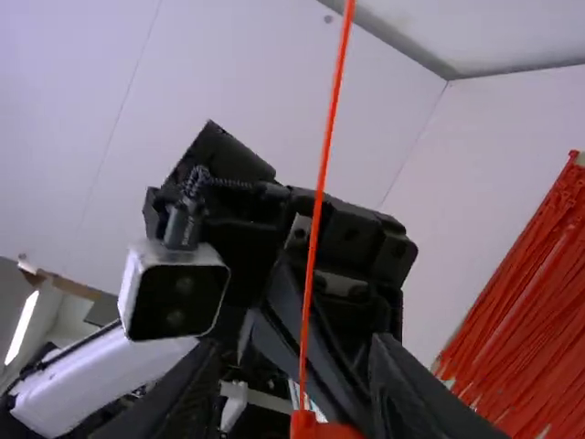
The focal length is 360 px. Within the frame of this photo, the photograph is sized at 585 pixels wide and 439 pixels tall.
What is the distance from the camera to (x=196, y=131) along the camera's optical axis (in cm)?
74.2

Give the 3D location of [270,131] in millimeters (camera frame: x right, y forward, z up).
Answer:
(-50, 768, 198)

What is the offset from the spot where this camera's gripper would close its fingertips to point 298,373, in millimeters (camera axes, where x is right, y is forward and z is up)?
(1, 52, -27)

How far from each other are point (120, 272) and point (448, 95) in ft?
2.715

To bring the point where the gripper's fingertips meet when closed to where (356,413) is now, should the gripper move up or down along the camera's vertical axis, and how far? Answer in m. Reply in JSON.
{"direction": "down", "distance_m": 0.029}

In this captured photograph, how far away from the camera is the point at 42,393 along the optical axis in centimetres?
30.6

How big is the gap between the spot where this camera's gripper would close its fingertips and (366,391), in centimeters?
4.9

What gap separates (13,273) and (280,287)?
3099mm

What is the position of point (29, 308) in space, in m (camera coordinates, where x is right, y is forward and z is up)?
(-2.129, 2.861, -0.685)

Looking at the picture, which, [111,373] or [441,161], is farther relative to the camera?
[441,161]

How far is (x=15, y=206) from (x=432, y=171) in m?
0.856

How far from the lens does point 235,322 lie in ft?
0.861

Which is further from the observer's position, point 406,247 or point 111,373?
point 111,373

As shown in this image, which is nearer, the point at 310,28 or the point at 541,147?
the point at 541,147

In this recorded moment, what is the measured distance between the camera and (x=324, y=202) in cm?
18.0

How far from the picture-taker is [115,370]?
0.994 ft

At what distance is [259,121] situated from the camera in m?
0.758

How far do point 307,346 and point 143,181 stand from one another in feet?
2.313

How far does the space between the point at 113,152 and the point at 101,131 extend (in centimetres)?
4.5

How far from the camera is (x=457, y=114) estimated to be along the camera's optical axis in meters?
0.720

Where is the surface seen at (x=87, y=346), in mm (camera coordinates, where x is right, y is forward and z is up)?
(-189, 326, -112)

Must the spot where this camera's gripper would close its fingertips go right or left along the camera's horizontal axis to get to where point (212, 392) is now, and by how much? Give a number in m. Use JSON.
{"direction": "left", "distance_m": 0.021}

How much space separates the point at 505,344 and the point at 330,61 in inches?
23.88

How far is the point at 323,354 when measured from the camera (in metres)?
0.137

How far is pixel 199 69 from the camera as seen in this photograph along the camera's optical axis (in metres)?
0.707

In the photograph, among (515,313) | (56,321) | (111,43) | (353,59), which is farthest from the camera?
(56,321)

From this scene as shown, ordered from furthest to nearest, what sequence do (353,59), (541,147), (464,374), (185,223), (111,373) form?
1. (353,59)
2. (541,147)
3. (464,374)
4. (111,373)
5. (185,223)
